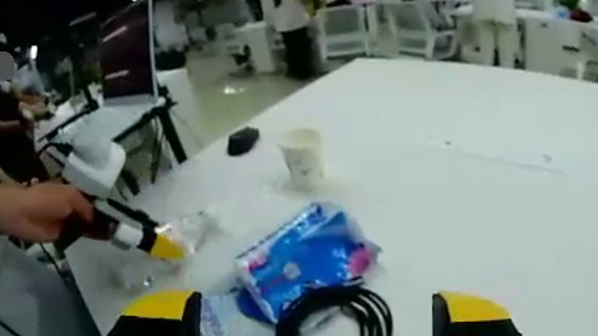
nearer to lens (the mouse @ (245, 137) / the cup @ (305, 168)) = The cup.
the cup @ (305, 168) width (real) = 6 centimeters.
longest extent of the cup @ (305, 168) = 10 centimeters.
